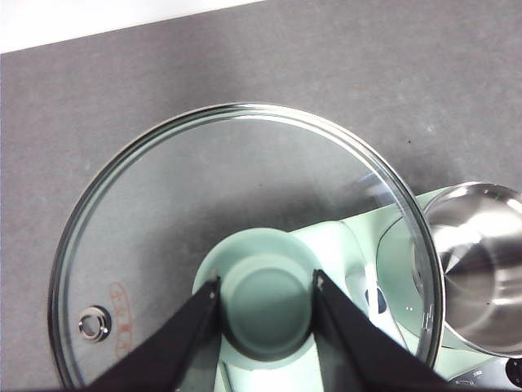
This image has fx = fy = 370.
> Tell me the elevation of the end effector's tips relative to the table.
0.333 m.
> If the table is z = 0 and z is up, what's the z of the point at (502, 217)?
0.110 m.
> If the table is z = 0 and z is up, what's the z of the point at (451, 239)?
0.057 m.
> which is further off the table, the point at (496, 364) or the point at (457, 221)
The point at (457, 221).
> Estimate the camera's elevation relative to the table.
0.459 m.
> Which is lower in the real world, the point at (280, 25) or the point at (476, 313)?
The point at (280, 25).
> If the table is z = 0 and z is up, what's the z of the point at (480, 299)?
0.047 m.
